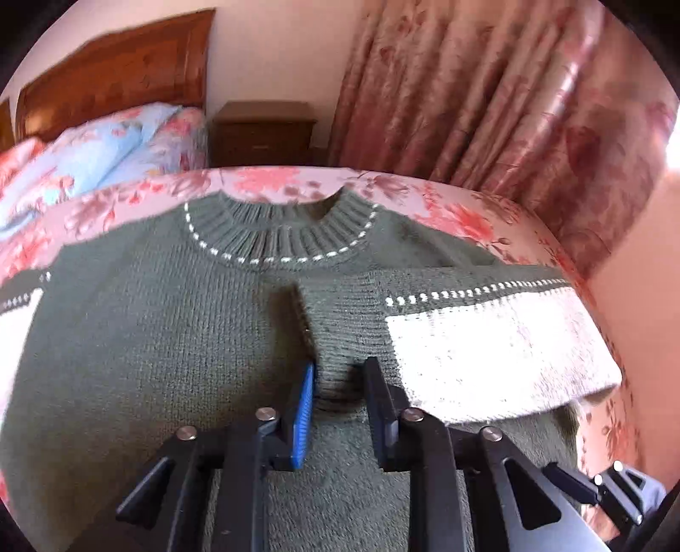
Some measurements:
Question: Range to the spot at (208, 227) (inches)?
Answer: About 7.1 inches

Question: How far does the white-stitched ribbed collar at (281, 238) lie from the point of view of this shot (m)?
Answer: About 0.189 metres

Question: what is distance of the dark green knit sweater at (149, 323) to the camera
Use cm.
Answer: About 12.9 centimetres

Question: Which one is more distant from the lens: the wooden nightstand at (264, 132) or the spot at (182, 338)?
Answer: The wooden nightstand at (264, 132)

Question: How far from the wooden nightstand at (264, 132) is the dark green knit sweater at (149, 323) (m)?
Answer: About 1.206 metres

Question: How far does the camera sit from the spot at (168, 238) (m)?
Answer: About 0.165 metres

